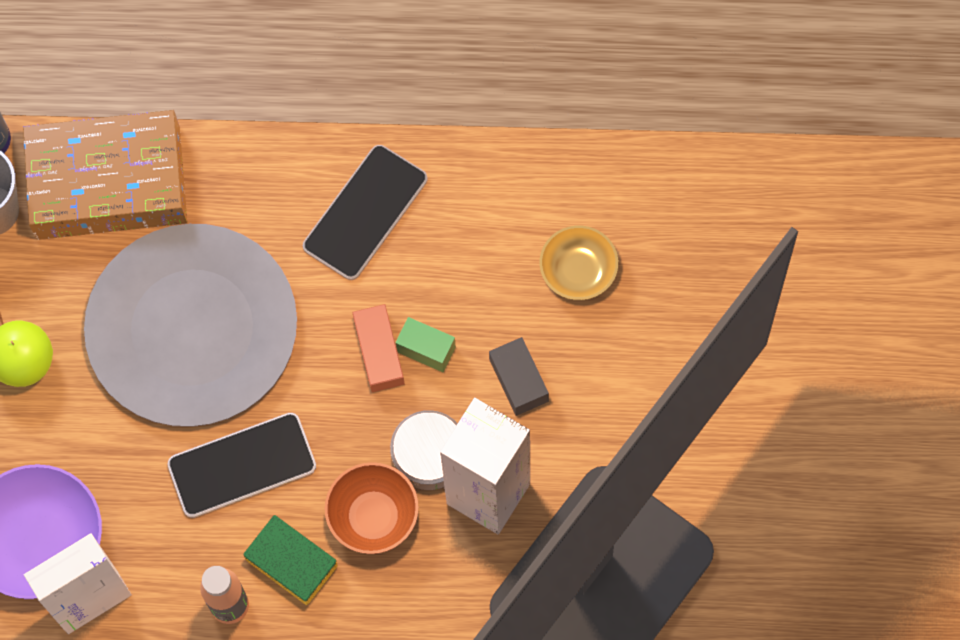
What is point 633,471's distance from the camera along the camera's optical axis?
249.2 centimetres

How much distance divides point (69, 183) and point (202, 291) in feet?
0.642

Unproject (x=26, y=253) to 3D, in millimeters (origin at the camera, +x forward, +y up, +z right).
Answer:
(2991, 77, -524)

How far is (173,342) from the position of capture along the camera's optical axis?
2.949 metres

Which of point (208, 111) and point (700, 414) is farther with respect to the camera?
point (208, 111)

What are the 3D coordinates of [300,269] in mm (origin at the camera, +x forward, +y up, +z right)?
(2978, 58, -207)

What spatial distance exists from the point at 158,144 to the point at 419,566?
573mm

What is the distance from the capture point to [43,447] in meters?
2.917

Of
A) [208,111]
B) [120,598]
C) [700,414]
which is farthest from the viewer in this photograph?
[208,111]

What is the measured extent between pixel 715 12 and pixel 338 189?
1153 mm

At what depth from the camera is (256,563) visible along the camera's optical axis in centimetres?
284.5

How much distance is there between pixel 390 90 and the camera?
3952 mm

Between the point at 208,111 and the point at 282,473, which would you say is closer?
the point at 282,473

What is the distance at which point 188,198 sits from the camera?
118.42 inches

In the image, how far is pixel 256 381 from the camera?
292.2 cm

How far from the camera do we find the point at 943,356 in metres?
2.929

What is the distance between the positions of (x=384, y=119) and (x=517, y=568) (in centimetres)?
124.3
